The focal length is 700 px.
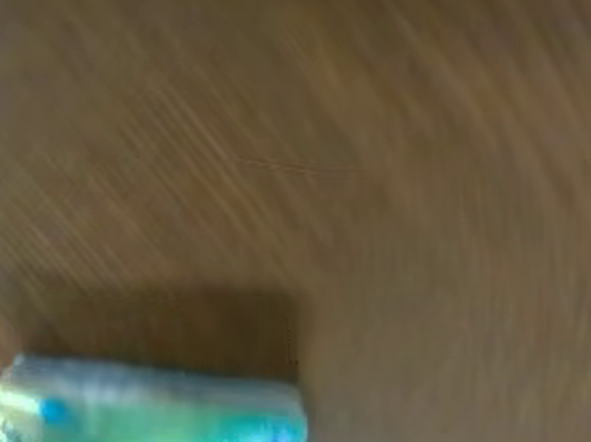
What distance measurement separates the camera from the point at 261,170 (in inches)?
7.09

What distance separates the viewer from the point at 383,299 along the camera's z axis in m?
0.184

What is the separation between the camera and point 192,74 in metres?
0.178

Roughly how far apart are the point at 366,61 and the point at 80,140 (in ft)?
0.245

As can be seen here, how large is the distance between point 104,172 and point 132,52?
0.031m

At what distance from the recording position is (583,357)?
7.47 inches

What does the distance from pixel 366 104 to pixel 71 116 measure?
0.245 ft

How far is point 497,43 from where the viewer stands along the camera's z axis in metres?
0.185

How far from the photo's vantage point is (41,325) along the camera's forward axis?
6.90 inches

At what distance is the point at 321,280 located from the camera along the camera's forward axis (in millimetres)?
182

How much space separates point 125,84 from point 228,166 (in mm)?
34

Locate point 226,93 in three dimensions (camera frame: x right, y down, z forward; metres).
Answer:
(-0.018, -0.032, 0.179)

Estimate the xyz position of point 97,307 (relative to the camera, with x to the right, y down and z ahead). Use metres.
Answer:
(-0.052, 0.023, 0.177)

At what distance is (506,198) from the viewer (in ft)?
0.612

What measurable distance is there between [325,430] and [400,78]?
3.62 inches

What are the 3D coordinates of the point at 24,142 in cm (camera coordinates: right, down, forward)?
(-7.0, -2.1, 17.4)

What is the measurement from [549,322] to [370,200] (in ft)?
0.181

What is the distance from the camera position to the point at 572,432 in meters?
0.190
